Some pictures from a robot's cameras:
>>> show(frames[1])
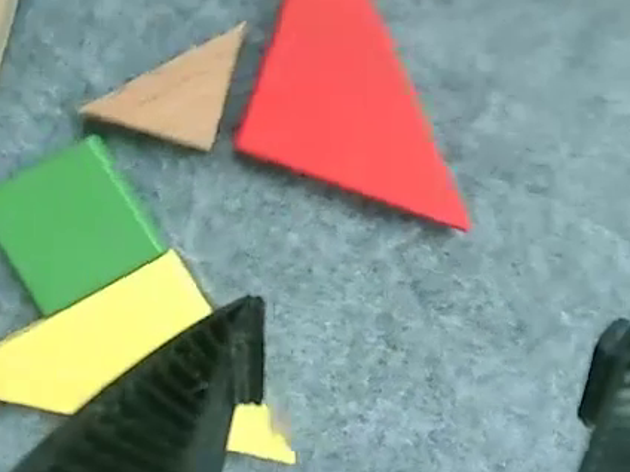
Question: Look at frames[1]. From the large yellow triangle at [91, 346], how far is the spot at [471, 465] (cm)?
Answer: 11.7 cm

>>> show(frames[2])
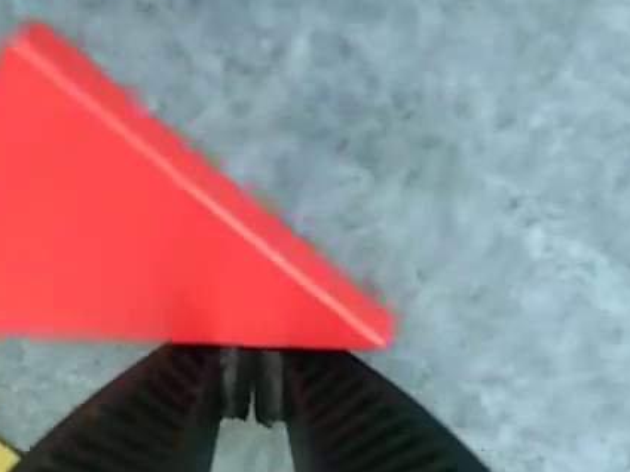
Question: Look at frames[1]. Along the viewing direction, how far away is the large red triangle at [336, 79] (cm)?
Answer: 17.1 cm

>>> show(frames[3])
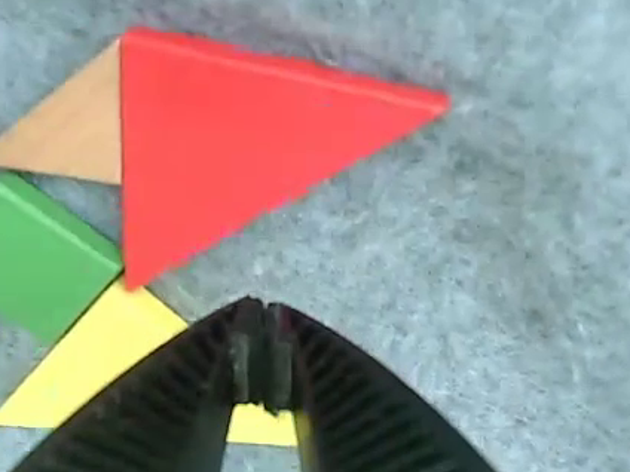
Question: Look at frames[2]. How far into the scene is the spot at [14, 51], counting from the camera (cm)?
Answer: 9.0 cm

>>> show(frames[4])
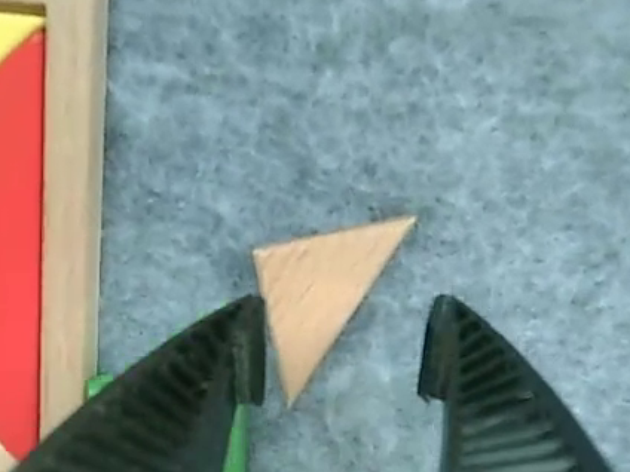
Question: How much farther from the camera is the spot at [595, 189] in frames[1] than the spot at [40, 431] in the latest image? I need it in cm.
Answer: 4.6 cm

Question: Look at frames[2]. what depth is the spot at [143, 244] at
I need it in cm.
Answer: 10.6 cm

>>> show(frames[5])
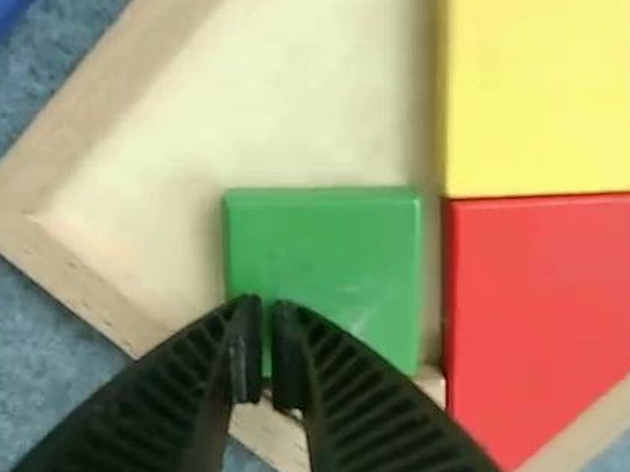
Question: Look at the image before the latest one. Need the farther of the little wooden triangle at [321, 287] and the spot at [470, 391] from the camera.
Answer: the little wooden triangle at [321, 287]

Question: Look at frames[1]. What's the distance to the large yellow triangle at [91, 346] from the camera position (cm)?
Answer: 17.4 cm

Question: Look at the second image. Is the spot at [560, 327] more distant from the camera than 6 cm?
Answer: yes

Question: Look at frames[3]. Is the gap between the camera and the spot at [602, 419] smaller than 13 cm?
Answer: no

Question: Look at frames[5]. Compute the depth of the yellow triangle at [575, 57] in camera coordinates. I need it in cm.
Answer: 10.7 cm

